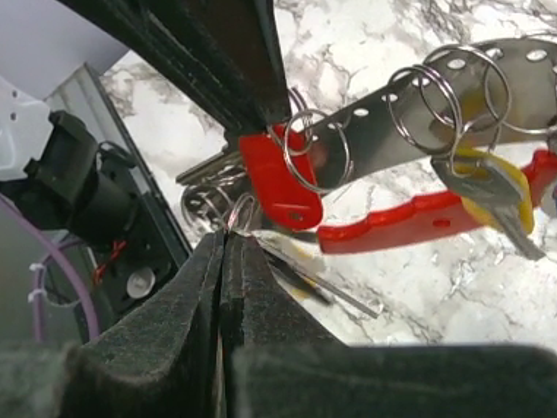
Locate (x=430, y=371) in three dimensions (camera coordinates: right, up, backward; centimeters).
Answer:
(0.9, -0.9, -3.4)

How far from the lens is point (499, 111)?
152 mm

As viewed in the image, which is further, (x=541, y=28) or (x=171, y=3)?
(x=541, y=28)

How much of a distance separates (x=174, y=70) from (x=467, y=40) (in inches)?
15.85

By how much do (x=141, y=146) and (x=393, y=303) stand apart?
340mm

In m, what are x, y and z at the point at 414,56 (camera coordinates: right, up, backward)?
(0.118, 0.134, -0.500)

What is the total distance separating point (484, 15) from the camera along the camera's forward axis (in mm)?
484

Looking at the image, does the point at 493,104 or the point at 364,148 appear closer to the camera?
the point at 493,104

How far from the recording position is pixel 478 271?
0.390m

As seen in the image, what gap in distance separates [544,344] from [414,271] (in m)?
0.094

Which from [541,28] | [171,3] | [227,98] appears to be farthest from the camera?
[541,28]

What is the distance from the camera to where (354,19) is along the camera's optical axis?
55.5cm

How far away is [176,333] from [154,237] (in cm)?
46.6

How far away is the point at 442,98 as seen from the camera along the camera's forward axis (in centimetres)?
15.3

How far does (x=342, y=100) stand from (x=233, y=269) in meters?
0.420

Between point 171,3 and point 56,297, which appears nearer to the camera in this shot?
point 171,3

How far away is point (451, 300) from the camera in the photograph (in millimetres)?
390

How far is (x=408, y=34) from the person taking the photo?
20.23 inches

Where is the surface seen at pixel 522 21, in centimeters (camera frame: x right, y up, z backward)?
(19.7, 15.2, -46.3)

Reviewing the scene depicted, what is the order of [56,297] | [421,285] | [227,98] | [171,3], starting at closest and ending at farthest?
[171,3]
[227,98]
[421,285]
[56,297]

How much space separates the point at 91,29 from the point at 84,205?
33.2 cm

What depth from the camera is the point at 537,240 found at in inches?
14.99

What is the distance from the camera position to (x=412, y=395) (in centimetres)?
3.3
